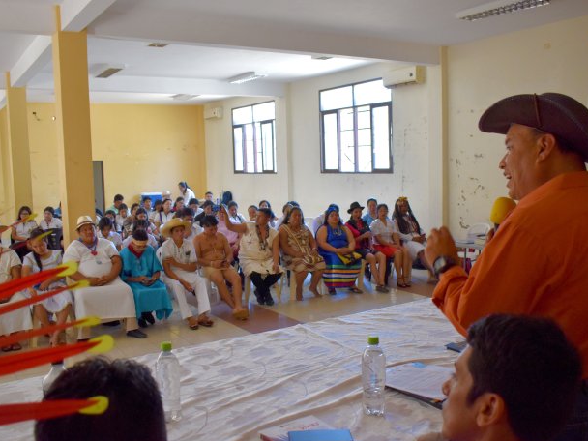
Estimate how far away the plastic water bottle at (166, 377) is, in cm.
205.3
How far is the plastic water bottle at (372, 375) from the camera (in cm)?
208.4
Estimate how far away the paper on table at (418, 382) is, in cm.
210.4
